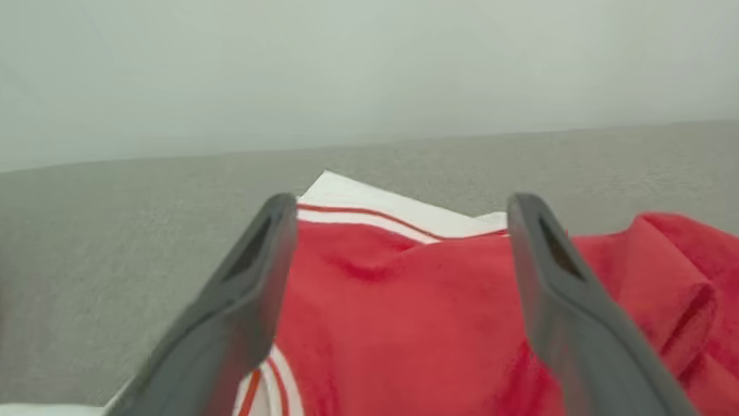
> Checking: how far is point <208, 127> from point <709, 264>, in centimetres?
47.0 cm
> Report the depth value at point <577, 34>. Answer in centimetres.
55.0 cm
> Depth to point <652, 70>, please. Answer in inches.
23.2 in
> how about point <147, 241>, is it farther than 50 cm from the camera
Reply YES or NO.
NO
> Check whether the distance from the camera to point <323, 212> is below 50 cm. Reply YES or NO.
YES
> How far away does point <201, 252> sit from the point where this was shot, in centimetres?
31.8 cm
